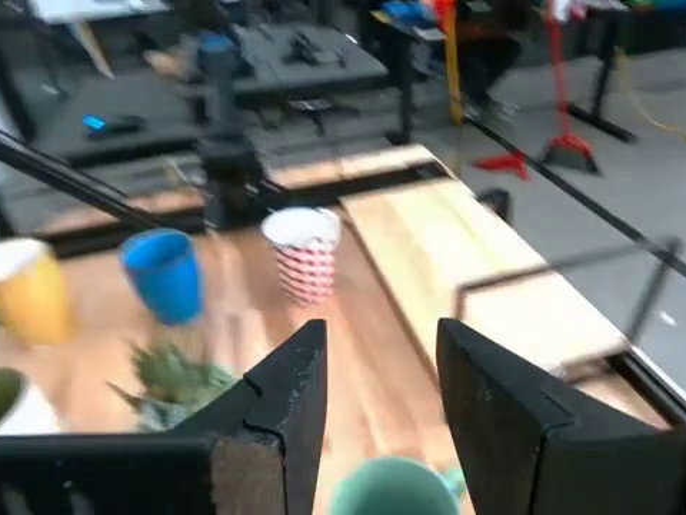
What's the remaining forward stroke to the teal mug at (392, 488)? Close to 6.6 inches.
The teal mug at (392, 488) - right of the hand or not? yep
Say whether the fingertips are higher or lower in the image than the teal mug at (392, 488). The fingertips are higher in the image.
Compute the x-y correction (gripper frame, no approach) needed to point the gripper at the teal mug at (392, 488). Move 1.0 inches right and 9.0 inches down.
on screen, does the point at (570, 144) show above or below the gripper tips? The point at (570, 144) appears above the gripper tips in the picture.
